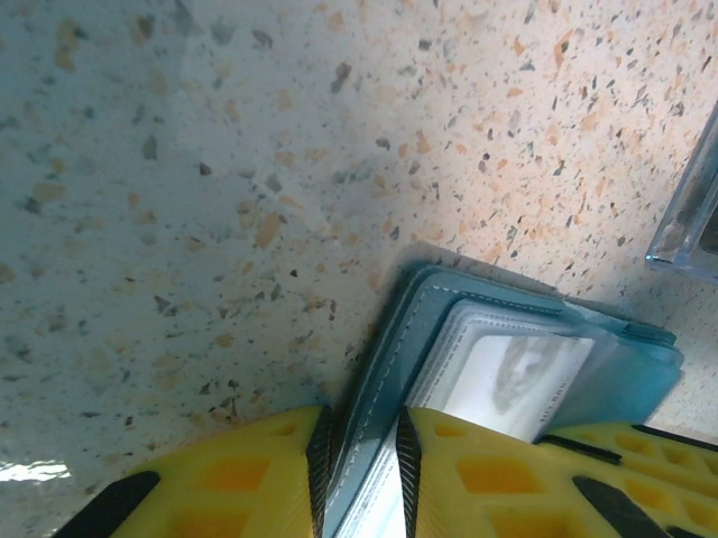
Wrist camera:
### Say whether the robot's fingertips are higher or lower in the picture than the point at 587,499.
In the picture, the robot's fingertips appear higher than the point at 587,499.

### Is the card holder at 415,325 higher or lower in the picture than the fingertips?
In the picture, the card holder at 415,325 appears higher than the fingertips.

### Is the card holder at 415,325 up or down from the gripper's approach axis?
For pointing at the card holder at 415,325, the required vertical shift in the gripper frame is up.

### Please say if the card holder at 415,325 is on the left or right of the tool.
right

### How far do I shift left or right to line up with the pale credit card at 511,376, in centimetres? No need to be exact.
4 centimetres right to line up with the pale credit card at 511,376.

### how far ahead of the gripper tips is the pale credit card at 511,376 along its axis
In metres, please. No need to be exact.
0.02 metres from the fingertips.

